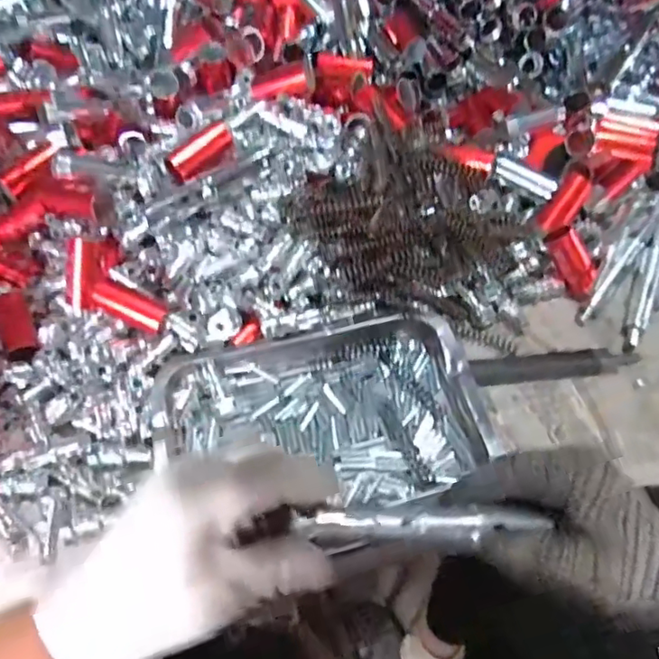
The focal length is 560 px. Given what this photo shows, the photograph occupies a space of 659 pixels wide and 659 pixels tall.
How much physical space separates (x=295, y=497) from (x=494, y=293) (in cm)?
32.0

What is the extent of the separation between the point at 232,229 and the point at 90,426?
0.203 m

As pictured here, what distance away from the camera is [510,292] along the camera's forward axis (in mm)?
521

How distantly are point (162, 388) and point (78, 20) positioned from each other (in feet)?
1.960

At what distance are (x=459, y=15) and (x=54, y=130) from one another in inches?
19.73

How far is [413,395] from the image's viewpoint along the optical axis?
47.4cm

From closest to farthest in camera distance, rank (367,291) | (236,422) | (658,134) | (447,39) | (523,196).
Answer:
(236,422) < (367,291) < (523,196) < (658,134) < (447,39)

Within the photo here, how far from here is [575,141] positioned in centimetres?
60.6

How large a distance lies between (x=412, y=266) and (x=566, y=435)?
19.6 cm

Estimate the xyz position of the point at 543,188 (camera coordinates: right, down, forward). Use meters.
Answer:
(0.211, -0.139, 0.552)

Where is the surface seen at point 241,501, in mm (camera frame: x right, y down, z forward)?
(-40, 78, 255)

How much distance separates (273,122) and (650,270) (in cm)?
38.5

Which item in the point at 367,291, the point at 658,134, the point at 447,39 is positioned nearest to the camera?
the point at 367,291

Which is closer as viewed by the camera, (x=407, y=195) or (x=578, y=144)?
(x=407, y=195)

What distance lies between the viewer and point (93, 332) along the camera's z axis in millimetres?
477

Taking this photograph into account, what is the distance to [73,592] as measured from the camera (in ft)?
0.818

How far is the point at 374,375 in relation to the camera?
487 mm

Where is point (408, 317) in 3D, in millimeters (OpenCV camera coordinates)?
(71, -11, 503)

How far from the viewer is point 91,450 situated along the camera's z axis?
1.495ft

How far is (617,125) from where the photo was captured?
66.0 centimetres

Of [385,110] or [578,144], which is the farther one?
[578,144]

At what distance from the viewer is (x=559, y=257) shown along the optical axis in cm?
52.3
